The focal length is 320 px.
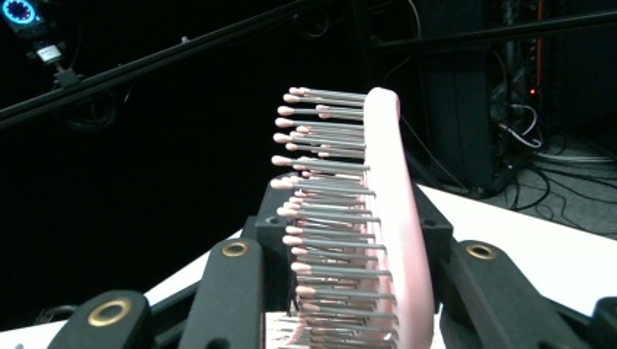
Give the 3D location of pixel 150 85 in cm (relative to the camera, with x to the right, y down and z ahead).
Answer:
(-45.7, -25.9, 91.4)

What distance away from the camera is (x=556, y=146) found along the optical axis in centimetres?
154.3

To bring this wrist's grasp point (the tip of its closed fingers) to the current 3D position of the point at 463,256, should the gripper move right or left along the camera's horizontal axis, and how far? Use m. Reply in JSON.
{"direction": "right", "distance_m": 0.025}

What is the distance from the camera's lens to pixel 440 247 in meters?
0.07

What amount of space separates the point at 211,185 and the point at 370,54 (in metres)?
0.78

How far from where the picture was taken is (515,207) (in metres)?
1.32

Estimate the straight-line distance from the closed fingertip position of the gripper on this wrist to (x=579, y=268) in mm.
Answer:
395

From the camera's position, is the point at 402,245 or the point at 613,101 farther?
the point at 613,101

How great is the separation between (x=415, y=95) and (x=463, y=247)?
1.33 meters

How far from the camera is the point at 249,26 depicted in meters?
1.00

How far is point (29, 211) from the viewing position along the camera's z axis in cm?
83.0

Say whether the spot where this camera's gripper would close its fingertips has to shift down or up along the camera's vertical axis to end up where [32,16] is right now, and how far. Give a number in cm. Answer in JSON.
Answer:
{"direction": "up", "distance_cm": 37.2}

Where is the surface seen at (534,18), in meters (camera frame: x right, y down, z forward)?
(0.995, -0.686, 1.377)

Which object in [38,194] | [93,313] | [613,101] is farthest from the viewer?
[613,101]

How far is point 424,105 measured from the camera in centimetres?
130.0

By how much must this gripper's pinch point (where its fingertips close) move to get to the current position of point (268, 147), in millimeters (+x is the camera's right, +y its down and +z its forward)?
(-157, -106, 1076)

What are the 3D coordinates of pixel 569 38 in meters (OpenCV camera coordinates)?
(1.101, -0.572, 1.322)

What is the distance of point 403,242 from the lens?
2.57 inches

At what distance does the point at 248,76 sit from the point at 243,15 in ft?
0.62

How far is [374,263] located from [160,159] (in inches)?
40.72

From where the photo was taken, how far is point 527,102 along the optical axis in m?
1.40

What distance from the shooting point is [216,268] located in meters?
0.06

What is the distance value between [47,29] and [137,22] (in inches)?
8.04

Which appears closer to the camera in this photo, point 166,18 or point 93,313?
point 93,313

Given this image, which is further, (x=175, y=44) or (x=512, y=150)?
(x=512, y=150)

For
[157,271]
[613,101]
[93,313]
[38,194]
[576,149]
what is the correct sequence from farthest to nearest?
[576,149] → [613,101] → [157,271] → [38,194] → [93,313]

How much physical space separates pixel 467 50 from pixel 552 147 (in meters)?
0.85
